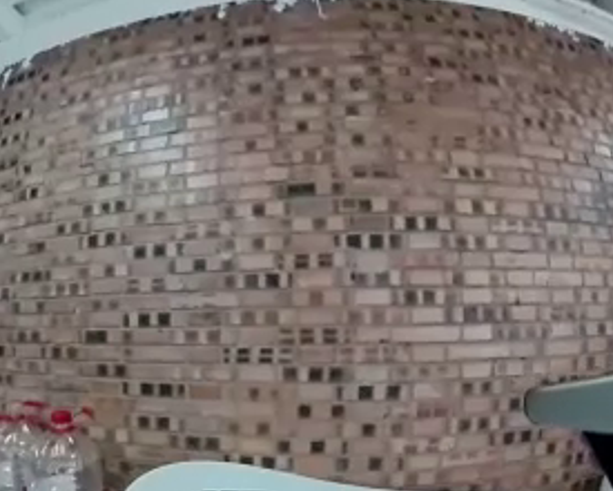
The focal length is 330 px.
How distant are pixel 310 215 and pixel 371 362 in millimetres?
529

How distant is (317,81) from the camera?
131.8 centimetres

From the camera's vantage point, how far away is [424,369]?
3.596 ft

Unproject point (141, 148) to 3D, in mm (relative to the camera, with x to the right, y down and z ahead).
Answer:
(-614, -402, 1218)

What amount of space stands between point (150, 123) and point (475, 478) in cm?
179.5

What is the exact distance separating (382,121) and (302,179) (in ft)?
1.251

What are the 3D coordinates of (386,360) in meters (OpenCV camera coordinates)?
(0.275, 0.366, 1.094)

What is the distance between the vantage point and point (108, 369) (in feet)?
3.317

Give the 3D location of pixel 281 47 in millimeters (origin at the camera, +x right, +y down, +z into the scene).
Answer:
(-66, -806, 1351)

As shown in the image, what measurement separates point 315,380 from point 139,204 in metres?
0.894

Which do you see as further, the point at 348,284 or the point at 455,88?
the point at 455,88

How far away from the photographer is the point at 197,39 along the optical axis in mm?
1352

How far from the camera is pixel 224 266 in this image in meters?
1.127

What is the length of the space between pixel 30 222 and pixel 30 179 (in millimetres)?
203

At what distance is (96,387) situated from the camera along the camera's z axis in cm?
99.1

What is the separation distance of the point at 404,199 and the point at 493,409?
0.785 metres

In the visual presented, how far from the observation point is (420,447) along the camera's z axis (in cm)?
103.2

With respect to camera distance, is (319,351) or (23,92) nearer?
(319,351)

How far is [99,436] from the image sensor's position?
3.102 feet

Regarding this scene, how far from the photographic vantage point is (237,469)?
924mm
